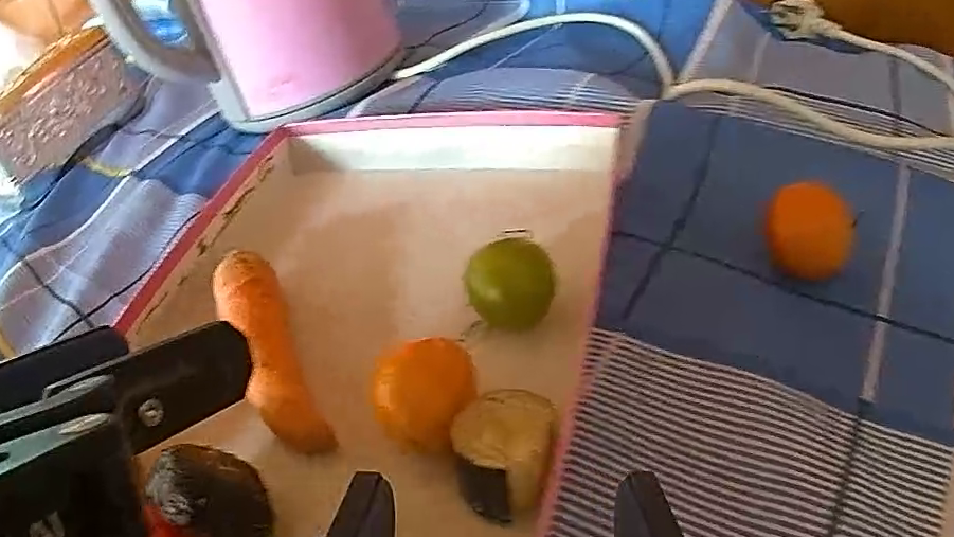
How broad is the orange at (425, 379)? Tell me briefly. Best guess: 2.9 cm.
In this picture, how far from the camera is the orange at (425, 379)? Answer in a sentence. It's roughly 19.4 cm from the lens.
